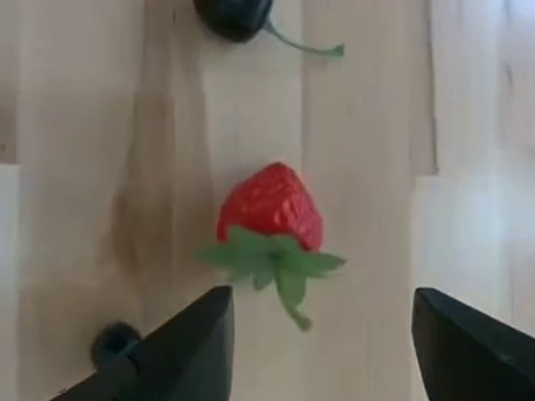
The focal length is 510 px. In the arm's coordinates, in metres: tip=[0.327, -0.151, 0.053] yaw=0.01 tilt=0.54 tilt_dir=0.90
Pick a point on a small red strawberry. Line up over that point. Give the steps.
Small red strawberry: pixel (268, 246)
Going straight down, the gripper lands at: (261, 290)
Error right in the picture ~ -0.004 m
Error up in the picture ~ 0.013 m
Picture right, in the arm's axes = (cos(yaw), sin(yaw)) = (cos(0.01), sin(0.01)) = (1.000, 0.010)
Picture up, in the arm's axes = (-sin(yaw), cos(yaw)) = (-0.010, 1.000)
Move = error right * picture right + error up * picture up = -0.004 * (1.000, 0.010) + 0.013 * (-0.010, 1.000) = (-0.004, 0.013) m
Target = tip + move = (0.327, -0.151) + (-0.004, 0.013) = (0.323, -0.138) m
Distance to move = sqrt((-0.004)**2 + 0.013**2) = 0.014 m
Already lined up (within 0.02 m)? 0.014 < 0.02, so yes
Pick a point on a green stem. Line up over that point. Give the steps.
Green stem: pixel (330, 52)
Going straight down, the gripper lands at: (261, 290)
Error right in the picture ~ 0.029 m
Error up in the picture ~ 0.084 m
Picture right, in the arm's axes = (cos(yaw), sin(yaw)) = (cos(0.01), sin(0.01)) = (1.000, 0.010)
Picture up, in the arm's axes = (-sin(yaw), cos(yaw)) = (-0.010, 1.000)
Move = error right * picture right + error up * picture up = 0.029 * (1.000, 0.010) + 0.084 * (-0.010, 1.000) = (0.028, 0.084) m
Target = tip + move = (0.327, -0.151) + (0.028, 0.084) = (0.355, -0.067) m
Distance to move = sqrt(0.028**2 + 0.084**2) = 0.089 m
Already lined up (within 0.02 m)? 0.089 >= 0.02, so no
